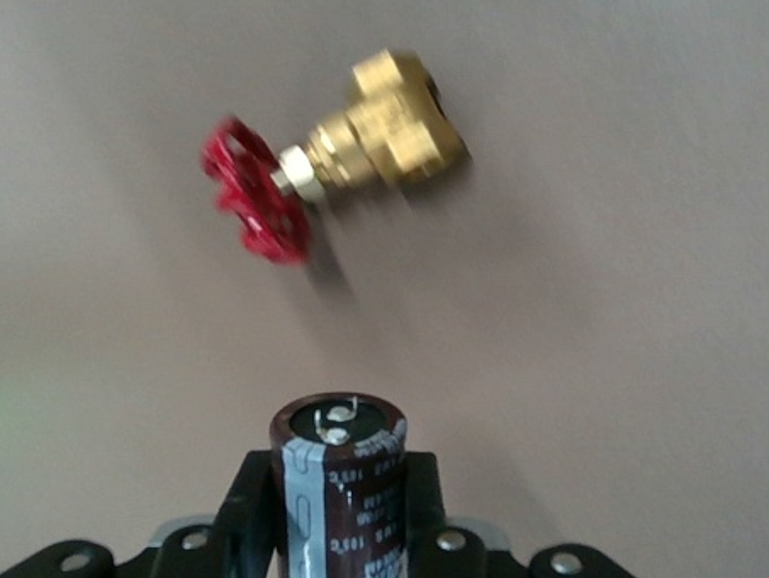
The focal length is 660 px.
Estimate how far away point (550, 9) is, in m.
0.20
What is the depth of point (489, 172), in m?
0.21
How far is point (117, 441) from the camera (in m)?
0.30
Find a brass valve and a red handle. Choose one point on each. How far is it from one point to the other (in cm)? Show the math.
Brass valve: pixel (392, 136), depth ≈ 19.7 cm
Red handle: pixel (236, 158), depth ≈ 20.4 cm
Difference across the image ≈ 4.9 cm
Depth difference = 20.4 − 19.7 = 0.7 cm
Distance = √(difference across the image² + depth difference²) = √(4.9² + 0.7²) = 4.9 cm
